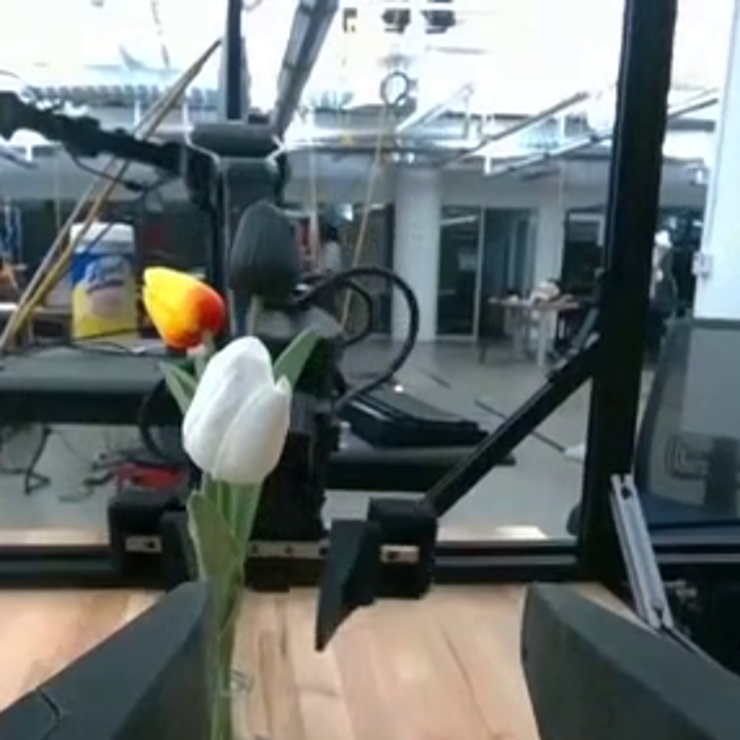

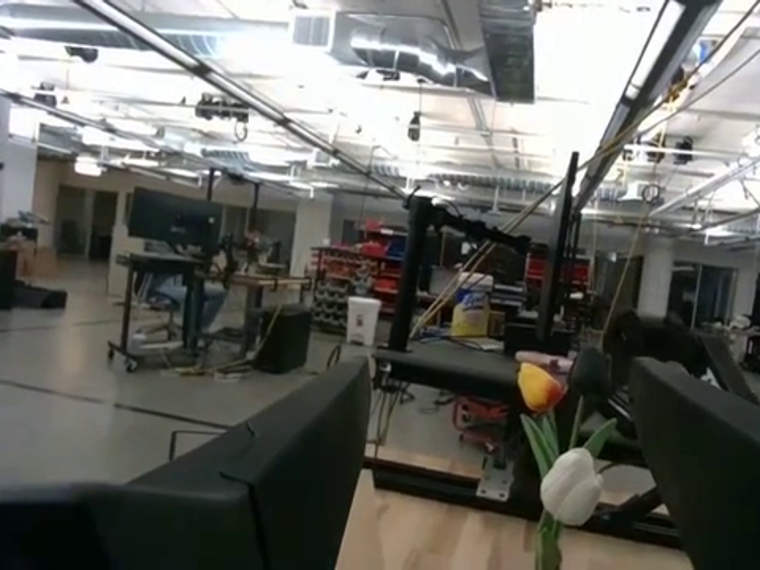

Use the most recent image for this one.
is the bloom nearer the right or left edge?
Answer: right
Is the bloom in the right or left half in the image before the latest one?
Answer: left
